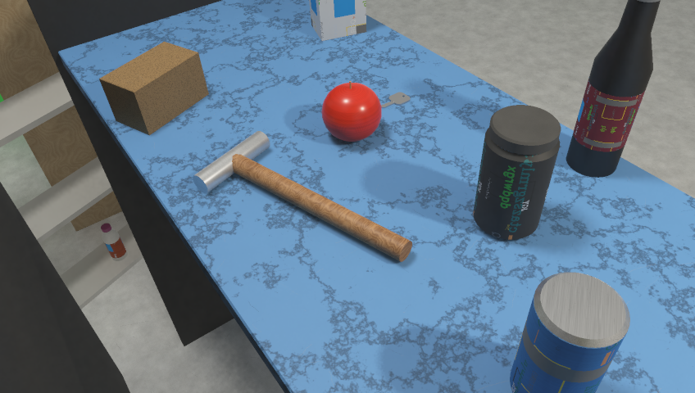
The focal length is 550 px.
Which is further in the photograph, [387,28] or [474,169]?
[387,28]

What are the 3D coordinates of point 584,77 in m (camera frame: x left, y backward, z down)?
(-1.106, -2.585, -0.556)

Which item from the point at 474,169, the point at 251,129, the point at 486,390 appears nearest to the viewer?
the point at 486,390

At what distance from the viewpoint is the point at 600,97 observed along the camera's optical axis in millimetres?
611

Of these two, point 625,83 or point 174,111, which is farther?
point 174,111

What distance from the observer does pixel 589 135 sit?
645mm

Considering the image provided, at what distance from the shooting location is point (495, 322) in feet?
1.748

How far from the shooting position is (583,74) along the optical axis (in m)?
2.606

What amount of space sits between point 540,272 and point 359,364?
0.704 feet

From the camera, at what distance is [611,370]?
1.611 feet

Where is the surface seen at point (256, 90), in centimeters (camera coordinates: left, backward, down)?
(14.0, -85.7, -16.4)

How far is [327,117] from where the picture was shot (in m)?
0.716

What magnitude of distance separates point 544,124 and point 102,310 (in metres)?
1.589

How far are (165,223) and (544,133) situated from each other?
1.027m

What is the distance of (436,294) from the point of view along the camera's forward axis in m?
0.560

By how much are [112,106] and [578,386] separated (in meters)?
0.687

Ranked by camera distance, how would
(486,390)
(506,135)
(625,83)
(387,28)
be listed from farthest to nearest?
(387,28)
(625,83)
(506,135)
(486,390)

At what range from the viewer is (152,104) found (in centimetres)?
76.7

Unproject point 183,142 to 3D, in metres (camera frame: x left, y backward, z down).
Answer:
(0.228, -0.768, -0.075)

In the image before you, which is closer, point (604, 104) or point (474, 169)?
point (604, 104)

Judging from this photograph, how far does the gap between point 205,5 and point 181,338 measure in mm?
954

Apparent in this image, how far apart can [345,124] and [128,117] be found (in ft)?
1.043

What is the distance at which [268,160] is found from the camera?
72.9 centimetres
